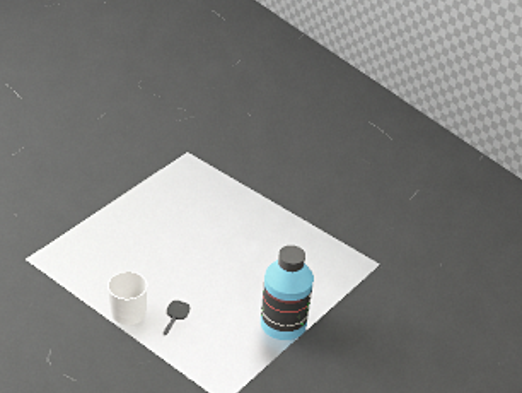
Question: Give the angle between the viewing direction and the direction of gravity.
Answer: Roughly 50 degrees.

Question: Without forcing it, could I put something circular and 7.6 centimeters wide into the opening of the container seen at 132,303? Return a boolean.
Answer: False

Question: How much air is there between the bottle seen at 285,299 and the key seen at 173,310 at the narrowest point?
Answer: Roughly 8.5 centimeters.

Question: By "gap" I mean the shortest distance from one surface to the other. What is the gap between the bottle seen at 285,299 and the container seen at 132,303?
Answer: Roughly 13.5 centimeters.

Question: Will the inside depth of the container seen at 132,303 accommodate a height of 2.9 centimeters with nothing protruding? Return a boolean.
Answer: True

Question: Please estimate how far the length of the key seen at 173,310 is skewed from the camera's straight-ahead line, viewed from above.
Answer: Roughly 16 degrees.

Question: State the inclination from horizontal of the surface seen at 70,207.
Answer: Roughly 0 degrees.

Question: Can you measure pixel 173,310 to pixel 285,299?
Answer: Roughly 14.8 centimeters.

